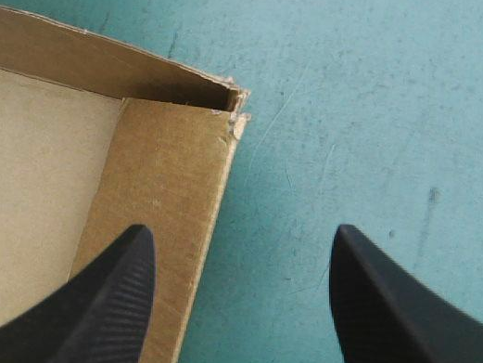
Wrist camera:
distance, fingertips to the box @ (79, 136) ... 20.2 centimeters
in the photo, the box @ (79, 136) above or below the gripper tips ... above
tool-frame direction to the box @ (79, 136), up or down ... down
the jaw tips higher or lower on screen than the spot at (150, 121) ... lower
